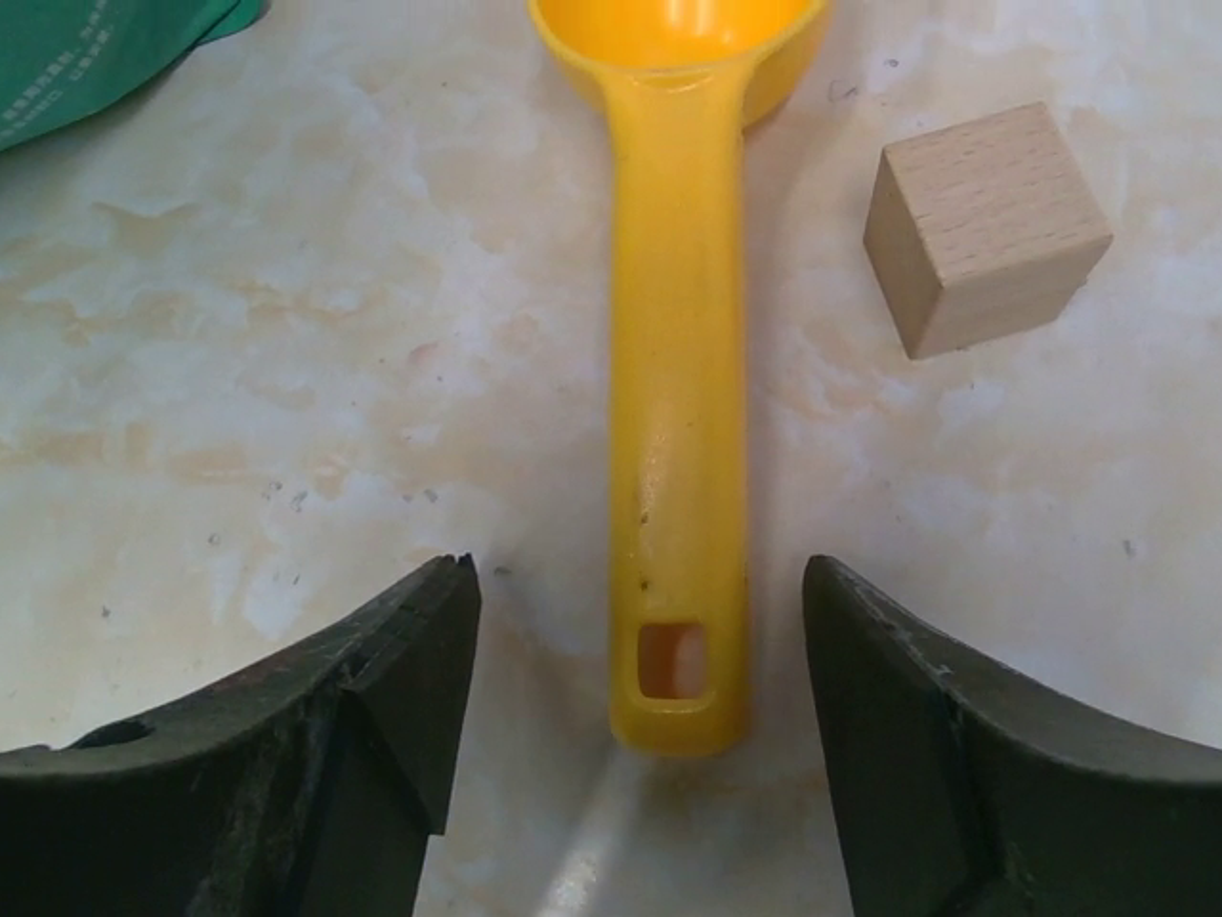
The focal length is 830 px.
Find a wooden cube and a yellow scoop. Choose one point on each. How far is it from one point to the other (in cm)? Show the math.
Wooden cube: pixel (986, 228), depth ≈ 13.8 cm
Yellow scoop: pixel (671, 104), depth ≈ 14.1 cm
Gap in the image plane ≈ 5.7 cm
Depth gap = 14.1 - 13.8 = 0.3 cm
Total distance = sqrt(gap in the image plane^2 + depth gap^2) = sqrt(5.7^2 + 0.3^2) = 5.7 cm
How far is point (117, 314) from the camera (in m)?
0.19
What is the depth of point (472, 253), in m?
0.18
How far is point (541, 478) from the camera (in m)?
0.17
